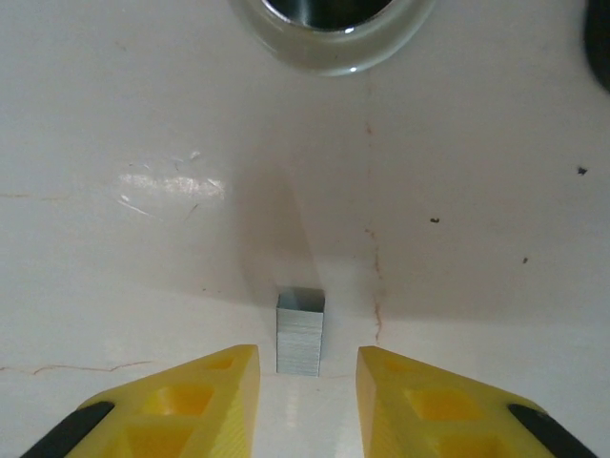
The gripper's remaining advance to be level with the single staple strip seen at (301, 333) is 0.015 m.
